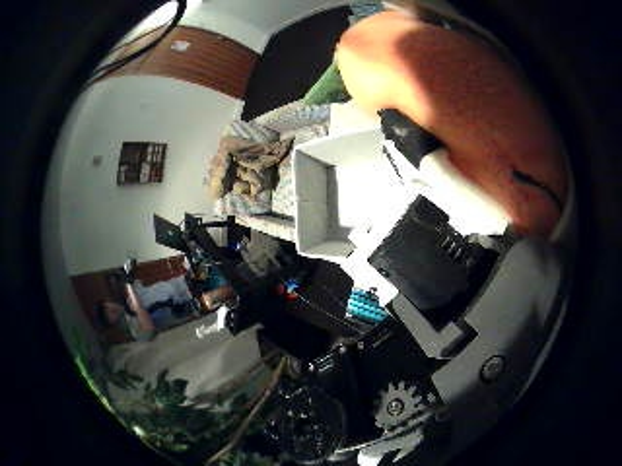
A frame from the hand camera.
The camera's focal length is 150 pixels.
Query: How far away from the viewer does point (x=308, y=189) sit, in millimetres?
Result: Roughly 333 millimetres from the viewpoint.
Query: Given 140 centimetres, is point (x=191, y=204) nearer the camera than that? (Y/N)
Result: N
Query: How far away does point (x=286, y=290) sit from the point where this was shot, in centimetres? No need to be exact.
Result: Roughly 117 centimetres.
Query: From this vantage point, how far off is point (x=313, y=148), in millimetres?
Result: 291 millimetres, roughly.
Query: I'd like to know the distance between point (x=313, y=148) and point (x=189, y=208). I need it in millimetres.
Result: ~2421 millimetres
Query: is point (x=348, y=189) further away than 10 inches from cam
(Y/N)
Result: Y
